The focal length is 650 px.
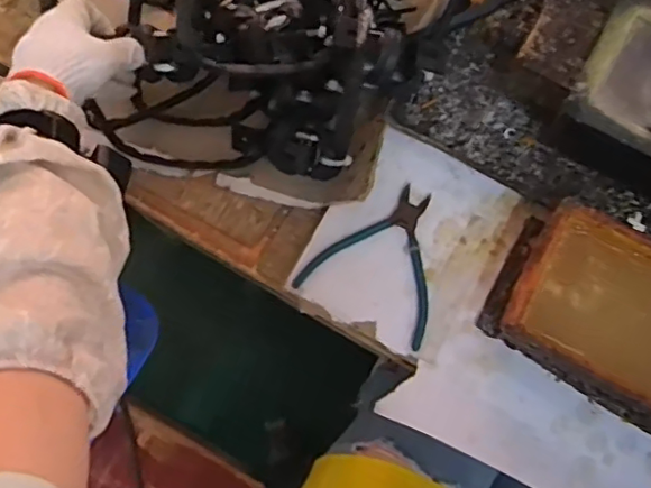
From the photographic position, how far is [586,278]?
0.626 meters

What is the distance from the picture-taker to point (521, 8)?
2.228 ft

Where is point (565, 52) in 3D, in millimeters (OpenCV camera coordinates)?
(218, -174, 573)

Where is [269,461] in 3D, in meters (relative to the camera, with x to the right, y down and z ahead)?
(-0.105, 0.430, 1.289)

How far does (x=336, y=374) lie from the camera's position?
1278mm

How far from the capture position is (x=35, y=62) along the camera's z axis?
0.503 meters

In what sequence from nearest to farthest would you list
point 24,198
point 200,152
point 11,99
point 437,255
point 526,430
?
point 24,198 < point 11,99 < point 526,430 < point 437,255 < point 200,152

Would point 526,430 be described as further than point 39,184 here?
Yes

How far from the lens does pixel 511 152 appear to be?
0.623 meters

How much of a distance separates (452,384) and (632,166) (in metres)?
0.266

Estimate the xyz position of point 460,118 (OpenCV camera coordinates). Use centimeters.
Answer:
(13.7, -12.6, 64.1)

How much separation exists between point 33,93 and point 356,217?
11.26 inches

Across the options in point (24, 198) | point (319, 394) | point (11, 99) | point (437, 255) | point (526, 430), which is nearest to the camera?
point (24, 198)

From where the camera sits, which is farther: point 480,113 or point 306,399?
point 306,399

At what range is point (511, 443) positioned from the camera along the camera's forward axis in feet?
1.791

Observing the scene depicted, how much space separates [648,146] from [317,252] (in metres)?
0.311

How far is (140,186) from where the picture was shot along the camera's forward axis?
673 millimetres

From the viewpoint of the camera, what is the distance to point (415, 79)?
0.594 metres

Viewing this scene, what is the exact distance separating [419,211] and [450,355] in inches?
5.49

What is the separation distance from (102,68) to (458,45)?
0.342 metres

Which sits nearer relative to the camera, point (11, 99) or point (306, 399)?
point (11, 99)

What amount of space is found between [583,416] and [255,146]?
0.389 metres

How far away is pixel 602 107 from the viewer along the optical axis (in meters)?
0.554
